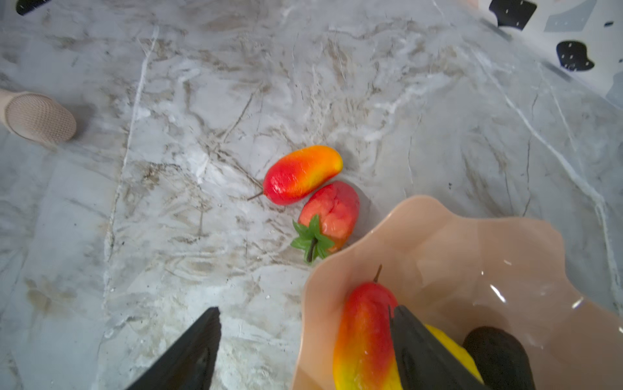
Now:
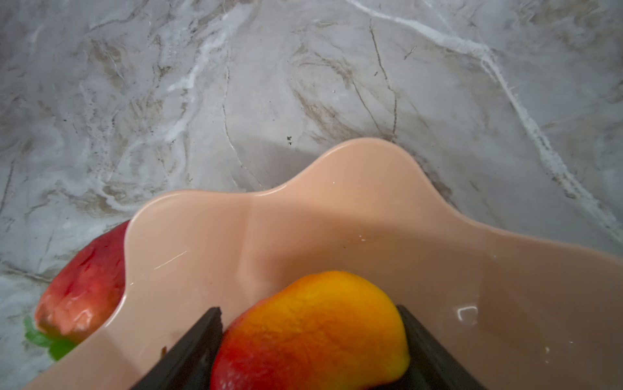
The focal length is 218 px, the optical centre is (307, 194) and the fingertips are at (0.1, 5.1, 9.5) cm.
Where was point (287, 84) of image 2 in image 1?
[459, 148]
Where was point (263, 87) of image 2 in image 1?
[443, 141]
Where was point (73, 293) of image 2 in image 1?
[335, 214]
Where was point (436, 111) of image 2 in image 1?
[554, 221]
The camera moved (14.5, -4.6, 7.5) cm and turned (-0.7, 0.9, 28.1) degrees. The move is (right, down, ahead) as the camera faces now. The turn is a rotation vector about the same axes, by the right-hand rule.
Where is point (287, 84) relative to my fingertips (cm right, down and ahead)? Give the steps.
In image 1: (459, 148)
Lens distortion: small
Corrected for the turn = (459, 148) rotated by (0.7, -0.9, -28.1) degrees = (415, 81)
Parallax in x = 415 - 287 = 128 px
Pixels from centre = 415 - 307 = 108 px
Depth = (focal length · move right - pixels from centre · move ahead) / parallax = (218 · 14.5 - 108 · 7.5) / 128 = (3161 - 810) / 128 = 2351 / 128 = 18.4 cm
Right of the camera ≈ -1.6 cm
Down from the camera ≈ -8.6 cm
Offset = (right, down, depth) - fingertips = (-1.6, -8.6, 18.4) - (0.1, 5.1, 9.5) = (-1.7, -13.7, 8.9) cm
Would the fingertips close on that exact spot? no
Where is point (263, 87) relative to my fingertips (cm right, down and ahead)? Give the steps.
In image 1: (443, 141)
Lens distortion: small
Corrected for the turn = (443, 141) rotated by (0.7, -0.9, -28.1) degrees = (398, 82)
Parallax in x = 398 - 263 = 135 px
Pixels from centre = 398 - 307 = 91 px
Depth = (focal length · move right - pixels from centre · move ahead) / parallax = (218 · 14.5 - 91 · 7.5) / 135 = (3161 - 682.5) / 135 = 2478.5 / 135 = 18.4 cm
Right of the camera ≈ -3.6 cm
Down from the camera ≈ -8.4 cm
Offset = (right, down, depth) - fingertips = (-3.6, -8.4, 18.4) - (0.1, 5.1, 9.5) = (-3.7, -13.5, 8.9) cm
Would the fingertips close on that exact spot? no
